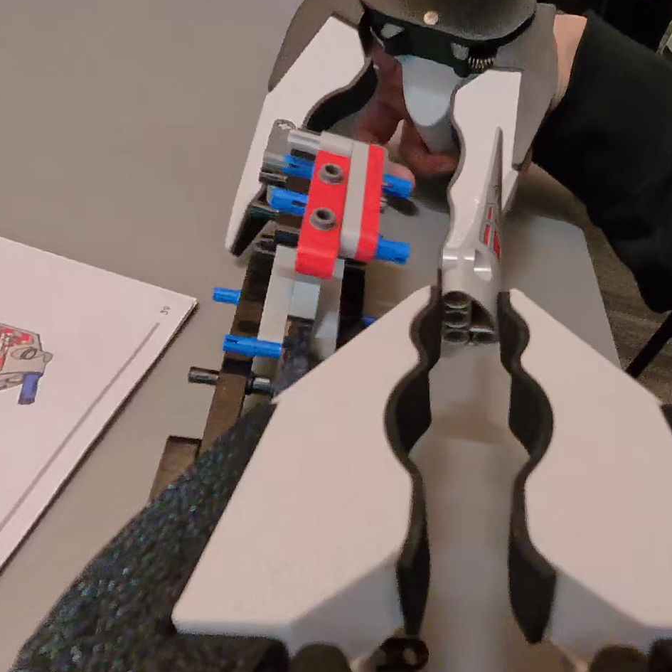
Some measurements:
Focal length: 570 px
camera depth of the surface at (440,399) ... 0.22 m
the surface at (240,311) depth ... 0.19 m
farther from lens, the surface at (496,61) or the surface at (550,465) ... The surface at (496,61)
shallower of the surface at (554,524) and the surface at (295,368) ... The surface at (554,524)
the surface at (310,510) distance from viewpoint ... 0.08 m
